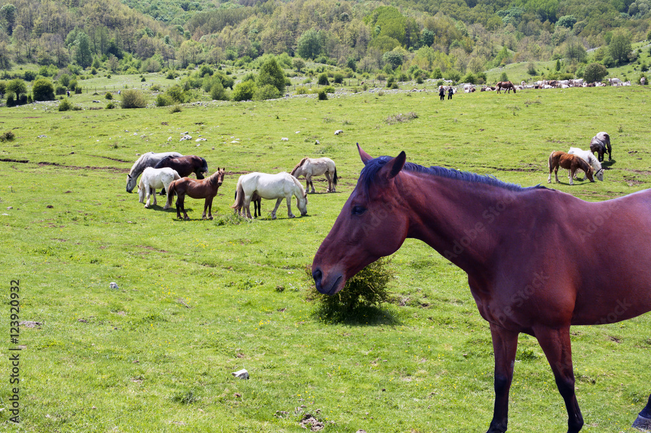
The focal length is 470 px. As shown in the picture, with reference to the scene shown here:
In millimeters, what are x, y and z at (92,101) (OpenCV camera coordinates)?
(-39915, -19707, 79562)

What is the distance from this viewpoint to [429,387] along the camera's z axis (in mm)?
7730

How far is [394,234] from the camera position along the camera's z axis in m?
4.08

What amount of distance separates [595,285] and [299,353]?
19.1 feet

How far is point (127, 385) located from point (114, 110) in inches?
2617

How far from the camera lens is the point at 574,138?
35.8 meters

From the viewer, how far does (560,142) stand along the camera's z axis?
35.7 metres

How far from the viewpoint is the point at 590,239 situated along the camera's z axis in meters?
4.46

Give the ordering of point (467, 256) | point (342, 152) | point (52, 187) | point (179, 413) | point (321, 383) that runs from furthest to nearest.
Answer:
point (342, 152), point (52, 187), point (321, 383), point (179, 413), point (467, 256)

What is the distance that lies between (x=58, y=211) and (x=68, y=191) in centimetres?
492

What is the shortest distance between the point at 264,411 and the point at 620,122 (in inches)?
1707

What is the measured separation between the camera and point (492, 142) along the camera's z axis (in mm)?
36969

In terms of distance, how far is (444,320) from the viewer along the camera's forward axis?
435 inches

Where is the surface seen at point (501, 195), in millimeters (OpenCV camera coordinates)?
(1709, -202, 4516)

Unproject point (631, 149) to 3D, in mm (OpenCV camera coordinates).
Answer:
(21805, -4784, 33188)

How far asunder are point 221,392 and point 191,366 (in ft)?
3.32

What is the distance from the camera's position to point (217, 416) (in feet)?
20.9

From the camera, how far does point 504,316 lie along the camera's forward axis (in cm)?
425

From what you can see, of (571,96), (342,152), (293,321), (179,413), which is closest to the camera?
(179,413)

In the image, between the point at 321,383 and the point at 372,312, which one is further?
the point at 372,312

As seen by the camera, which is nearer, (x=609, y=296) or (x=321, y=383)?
(x=609, y=296)

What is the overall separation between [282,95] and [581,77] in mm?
48197

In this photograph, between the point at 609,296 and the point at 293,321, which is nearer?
the point at 609,296
